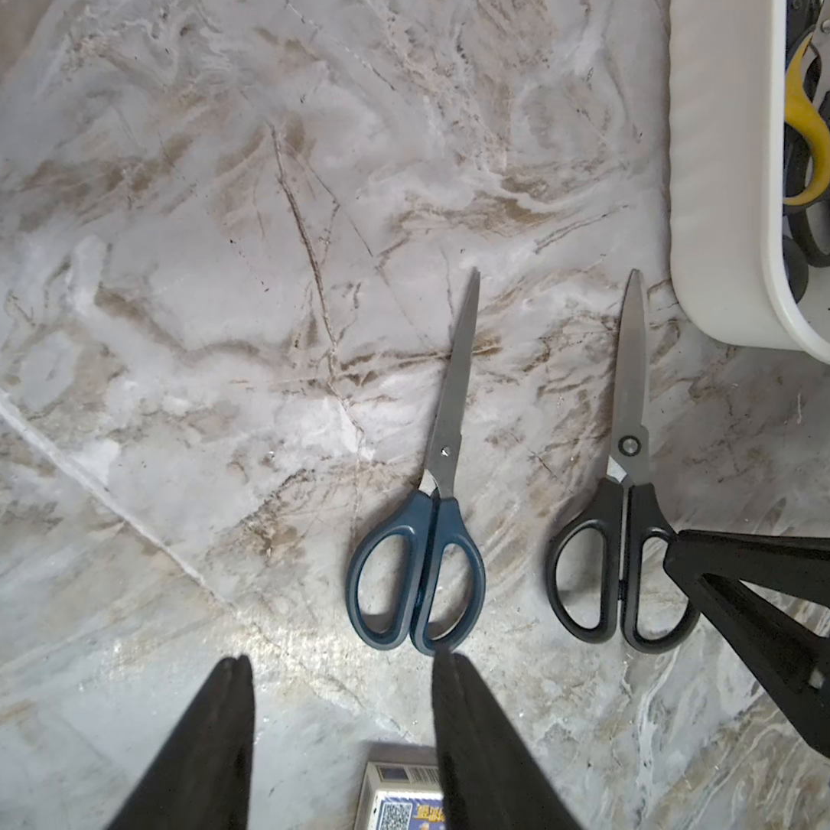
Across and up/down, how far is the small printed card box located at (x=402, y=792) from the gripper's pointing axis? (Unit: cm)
2.5 cm right, then 17.0 cm down.
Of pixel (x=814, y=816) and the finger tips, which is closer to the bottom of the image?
Pixel (x=814, y=816).
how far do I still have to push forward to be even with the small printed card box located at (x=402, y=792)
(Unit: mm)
68 mm.
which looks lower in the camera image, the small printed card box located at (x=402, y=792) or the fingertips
The small printed card box located at (x=402, y=792).
